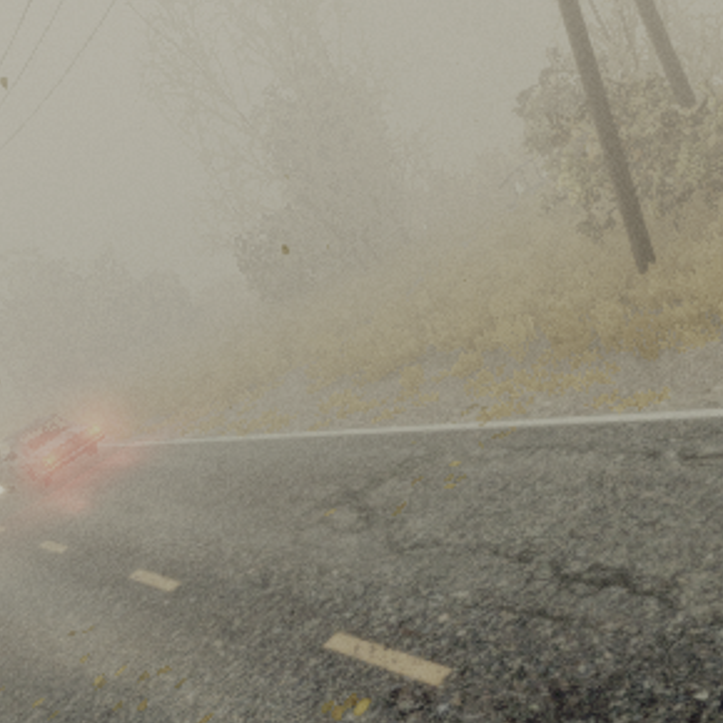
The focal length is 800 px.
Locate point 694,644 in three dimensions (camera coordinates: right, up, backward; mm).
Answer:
(1978, -1682, -4482)

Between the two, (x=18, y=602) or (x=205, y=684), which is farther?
(x=18, y=602)

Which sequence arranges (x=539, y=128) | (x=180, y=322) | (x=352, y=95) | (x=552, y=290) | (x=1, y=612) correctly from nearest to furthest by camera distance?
(x=1, y=612), (x=552, y=290), (x=539, y=128), (x=352, y=95), (x=180, y=322)

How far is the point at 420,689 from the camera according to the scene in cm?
537

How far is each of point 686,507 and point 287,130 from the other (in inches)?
962

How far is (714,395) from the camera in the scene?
774cm

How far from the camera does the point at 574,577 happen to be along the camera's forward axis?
5695 millimetres

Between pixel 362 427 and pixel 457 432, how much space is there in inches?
111

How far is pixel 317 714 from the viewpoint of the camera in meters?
5.71

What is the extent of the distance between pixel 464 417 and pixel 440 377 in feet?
7.82

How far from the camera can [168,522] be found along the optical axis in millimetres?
12093

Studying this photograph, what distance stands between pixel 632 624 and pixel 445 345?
964 cm

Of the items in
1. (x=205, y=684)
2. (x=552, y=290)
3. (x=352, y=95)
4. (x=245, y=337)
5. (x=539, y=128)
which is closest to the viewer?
(x=205, y=684)

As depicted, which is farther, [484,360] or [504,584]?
[484,360]

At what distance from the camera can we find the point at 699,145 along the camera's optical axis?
1331 centimetres

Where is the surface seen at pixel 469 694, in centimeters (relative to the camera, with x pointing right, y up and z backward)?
(72, -221, -506)

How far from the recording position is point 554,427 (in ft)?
28.0

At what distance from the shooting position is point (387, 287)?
22819mm

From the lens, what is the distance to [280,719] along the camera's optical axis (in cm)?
590

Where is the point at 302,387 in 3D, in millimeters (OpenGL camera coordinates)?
(-1216, -630, -17258)

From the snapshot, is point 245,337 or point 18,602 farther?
point 245,337

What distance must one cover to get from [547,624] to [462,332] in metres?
8.40
